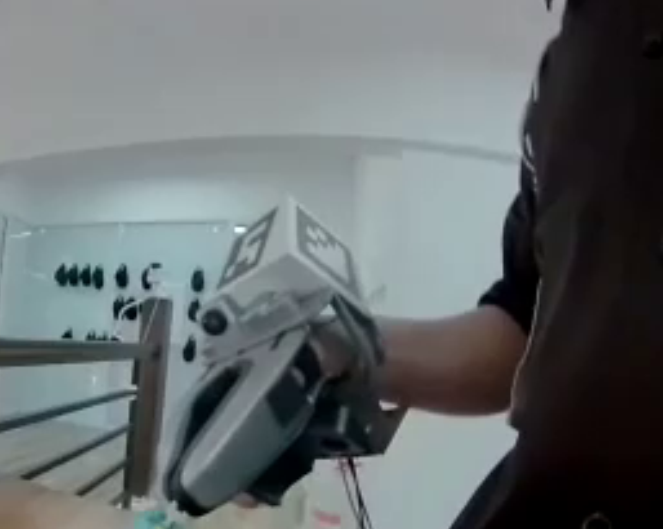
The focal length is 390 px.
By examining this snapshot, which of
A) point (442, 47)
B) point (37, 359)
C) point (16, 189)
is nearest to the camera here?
point (37, 359)

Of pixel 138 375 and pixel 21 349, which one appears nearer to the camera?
pixel 21 349

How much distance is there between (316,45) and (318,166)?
1.766 m

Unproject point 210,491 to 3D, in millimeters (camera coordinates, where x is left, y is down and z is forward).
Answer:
(44, 93, 138)

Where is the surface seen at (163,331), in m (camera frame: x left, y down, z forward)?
(0.900, 0.352, 1.989)

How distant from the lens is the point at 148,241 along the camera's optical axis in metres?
4.015

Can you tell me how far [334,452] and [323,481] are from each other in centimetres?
188.9

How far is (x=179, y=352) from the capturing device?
12.478 ft

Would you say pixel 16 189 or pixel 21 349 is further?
pixel 16 189

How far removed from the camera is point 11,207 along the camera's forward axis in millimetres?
3433

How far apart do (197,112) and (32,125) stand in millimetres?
1152

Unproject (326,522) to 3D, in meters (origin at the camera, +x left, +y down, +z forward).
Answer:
(-0.067, 1.295, 1.793)

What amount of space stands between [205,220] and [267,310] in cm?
403.5

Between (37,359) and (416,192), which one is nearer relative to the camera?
(37,359)

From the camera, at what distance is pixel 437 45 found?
242.1cm

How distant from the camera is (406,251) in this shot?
2.217 meters

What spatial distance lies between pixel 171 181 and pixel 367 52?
8.095 ft

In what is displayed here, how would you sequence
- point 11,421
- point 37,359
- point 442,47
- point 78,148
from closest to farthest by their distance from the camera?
point 11,421 → point 37,359 → point 78,148 → point 442,47

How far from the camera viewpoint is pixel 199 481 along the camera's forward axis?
0.136 m

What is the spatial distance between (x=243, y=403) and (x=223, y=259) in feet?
13.288

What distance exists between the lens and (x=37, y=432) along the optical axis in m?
2.714

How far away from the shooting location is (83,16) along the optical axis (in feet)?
7.521

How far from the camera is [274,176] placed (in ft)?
13.434
